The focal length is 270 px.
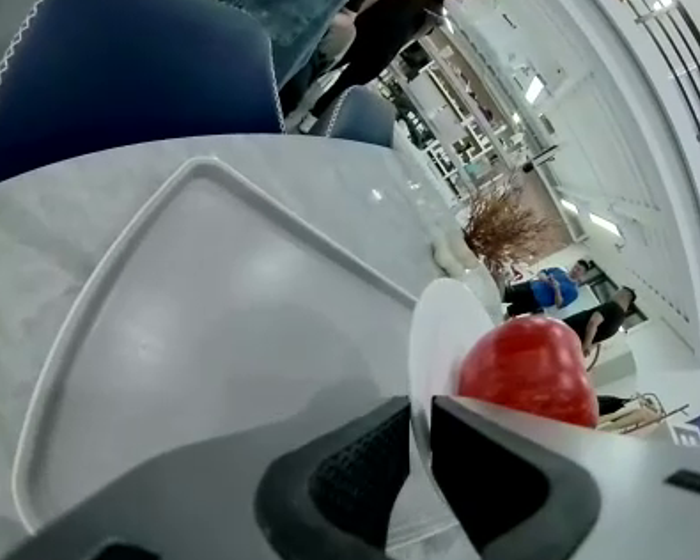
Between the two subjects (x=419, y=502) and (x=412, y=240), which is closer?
(x=419, y=502)

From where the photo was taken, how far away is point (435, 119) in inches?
79.08

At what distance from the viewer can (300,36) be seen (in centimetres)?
40.2

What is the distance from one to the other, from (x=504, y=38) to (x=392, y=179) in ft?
7.281

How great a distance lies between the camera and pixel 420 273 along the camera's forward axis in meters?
0.473

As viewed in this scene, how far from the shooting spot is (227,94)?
0.307 metres

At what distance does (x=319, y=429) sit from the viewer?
0.632ft

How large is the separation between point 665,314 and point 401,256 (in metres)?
4.670

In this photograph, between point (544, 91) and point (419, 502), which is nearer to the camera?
point (419, 502)

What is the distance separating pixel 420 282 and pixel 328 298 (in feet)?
0.790

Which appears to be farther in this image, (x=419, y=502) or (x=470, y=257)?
(x=470, y=257)

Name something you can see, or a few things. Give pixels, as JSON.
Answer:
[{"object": "apple", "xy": [527, 373]}]

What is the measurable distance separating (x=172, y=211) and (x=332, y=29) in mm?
1413

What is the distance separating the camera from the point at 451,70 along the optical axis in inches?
71.61

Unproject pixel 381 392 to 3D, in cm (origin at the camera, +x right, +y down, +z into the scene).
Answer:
(2.8, 11.0, 25.2)

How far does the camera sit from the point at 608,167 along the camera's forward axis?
2.248m

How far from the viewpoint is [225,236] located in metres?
0.212

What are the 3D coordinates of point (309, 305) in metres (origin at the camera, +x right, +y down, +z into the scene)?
(-0.036, 0.023, 0.243)
